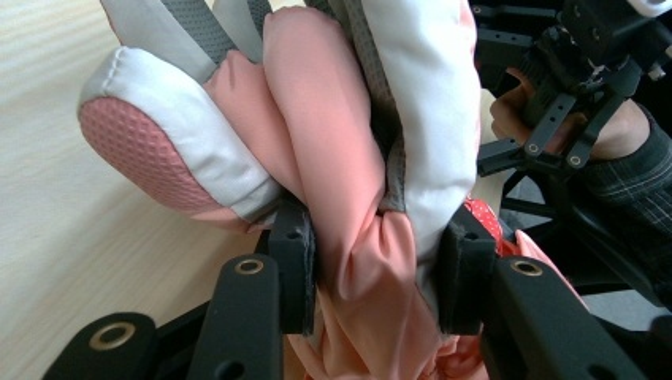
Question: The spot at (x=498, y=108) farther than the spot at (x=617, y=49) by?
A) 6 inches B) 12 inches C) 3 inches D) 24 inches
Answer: C)

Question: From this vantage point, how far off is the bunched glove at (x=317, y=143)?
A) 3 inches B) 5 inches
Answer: A)

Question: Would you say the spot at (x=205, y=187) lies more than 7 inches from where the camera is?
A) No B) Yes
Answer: A)

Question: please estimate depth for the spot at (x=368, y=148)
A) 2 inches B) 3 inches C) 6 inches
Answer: B)

